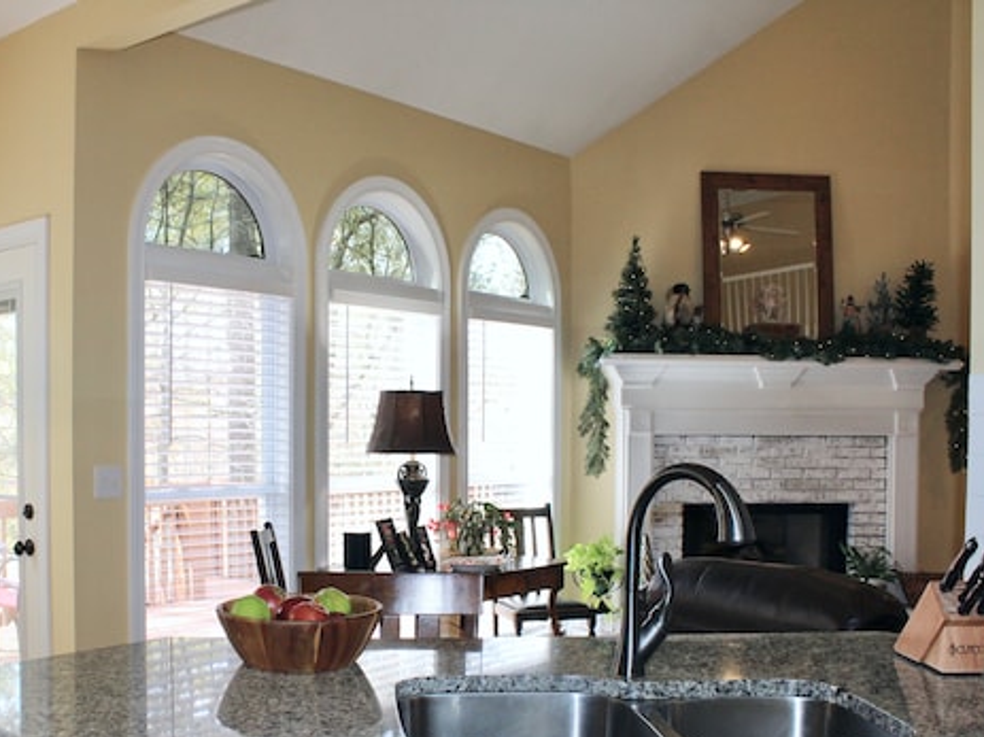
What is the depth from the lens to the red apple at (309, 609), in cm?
192.1
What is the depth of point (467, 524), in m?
4.750
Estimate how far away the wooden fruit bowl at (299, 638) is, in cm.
188.9
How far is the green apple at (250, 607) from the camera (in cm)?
191.2
